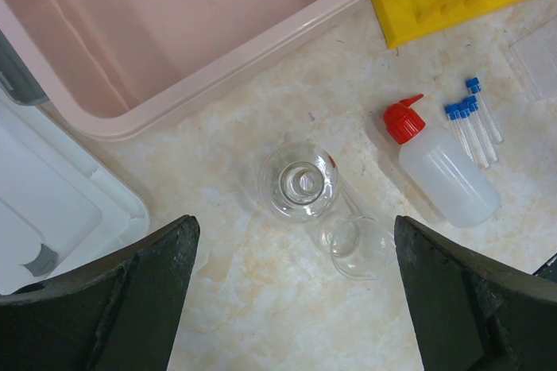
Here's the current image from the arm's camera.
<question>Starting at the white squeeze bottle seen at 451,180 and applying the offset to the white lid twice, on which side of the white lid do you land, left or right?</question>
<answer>left</answer>
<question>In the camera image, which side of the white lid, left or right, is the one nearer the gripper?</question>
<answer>right</answer>
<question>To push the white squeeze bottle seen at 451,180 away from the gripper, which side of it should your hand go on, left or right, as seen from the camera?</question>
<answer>left</answer>
